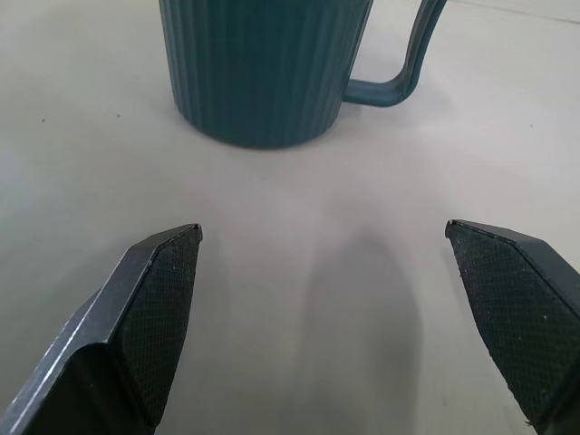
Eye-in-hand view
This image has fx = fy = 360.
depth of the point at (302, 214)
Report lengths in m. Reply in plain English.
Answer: The point at (302, 214) sits about 0.126 m away.
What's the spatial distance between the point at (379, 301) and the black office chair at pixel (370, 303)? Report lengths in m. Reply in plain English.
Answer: I'd need a view that shows the black office chair, and this one doesn't.
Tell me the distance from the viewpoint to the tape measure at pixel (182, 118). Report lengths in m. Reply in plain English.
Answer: This photo doesn't show any tape measure.
